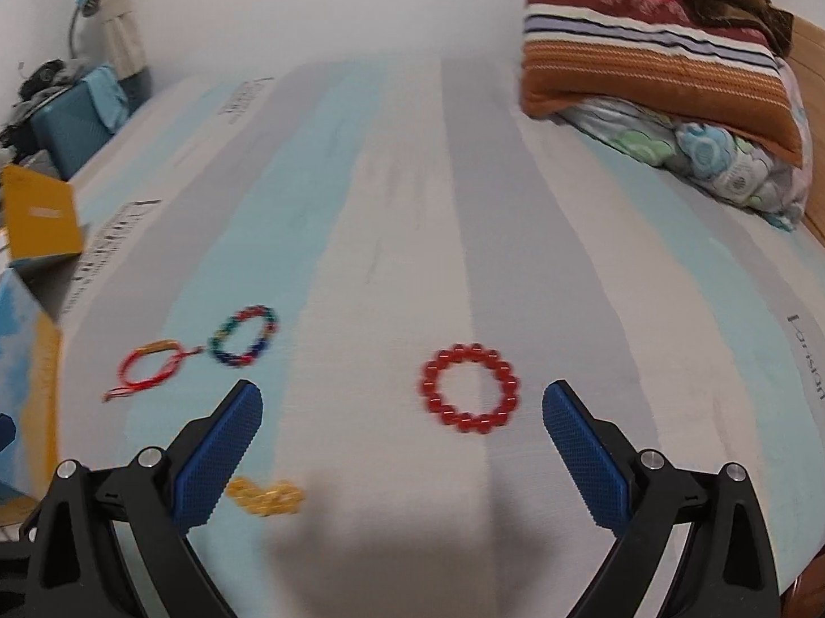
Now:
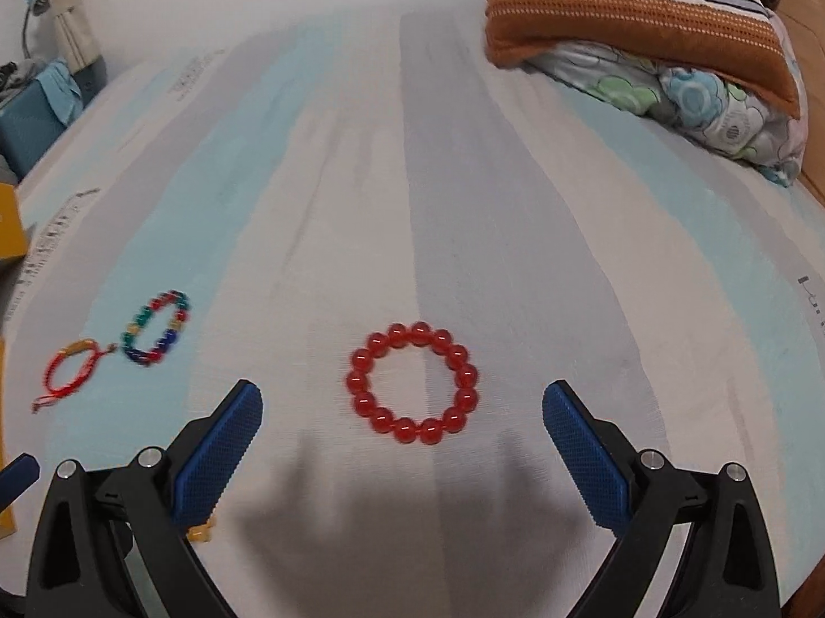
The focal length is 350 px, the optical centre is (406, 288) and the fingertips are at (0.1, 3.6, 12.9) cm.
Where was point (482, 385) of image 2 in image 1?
[522, 391]
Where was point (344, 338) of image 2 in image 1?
[418, 353]
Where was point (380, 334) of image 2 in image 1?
[445, 351]
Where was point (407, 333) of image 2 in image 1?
[465, 351]
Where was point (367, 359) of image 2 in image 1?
[437, 369]
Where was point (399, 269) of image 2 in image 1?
[457, 301]
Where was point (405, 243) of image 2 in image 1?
[461, 279]
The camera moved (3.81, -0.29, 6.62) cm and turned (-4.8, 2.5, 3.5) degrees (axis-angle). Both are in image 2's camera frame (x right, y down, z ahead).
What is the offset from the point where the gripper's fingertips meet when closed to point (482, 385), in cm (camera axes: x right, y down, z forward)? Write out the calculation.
Same point in image 1: (522, 391)
Lens distortion: too large to triangulate
Depth ≈ 19.5 cm
Right of the camera ≈ 4.4 cm
Down from the camera ≈ 5.6 cm
Offset = (right, down, depth) − fingertips = (4.4, 5.6, 19.5) − (0.1, 3.6, 12.9) = (4.3, 2.0, 6.6) cm
Between the fingers? no
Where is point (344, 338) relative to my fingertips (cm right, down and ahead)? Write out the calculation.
Same point in image 1: (418, 353)
Lens distortion: small
Without the rotation = (418, 353) rotated by (4.8, -2.5, -3.5) degrees = (406, 323)
Disparity in x = 406 − 344 = 62 px
Pixels from centre = 406 − 406 = 0 px
Depth = (focal length × move right − pixels from centre × move ahead) ÷ disparity = (350 × 3.81 − 0 × 6.62) ÷ 62 = (1333.5 − 0) ÷ 62 = 1333.5 ÷ 62 = 21.5 cm
Right of the camera = (x − centre x) × depth ÷ focal length = (344 − 406) × 21.5 ÷ 350 = -3.8 cm
Down from the camera = (y − centre y) × depth ÷ focal length = (338 − 288) × 21.5 ÷ 350 = 3.1 cm
Offset = (right, down, depth) − fingertips = (-3.8, 3.1, 21.5) − (0.1, 3.6, 12.9) = (-3.9, -0.5, 8.6) cm
Between the fingers? no
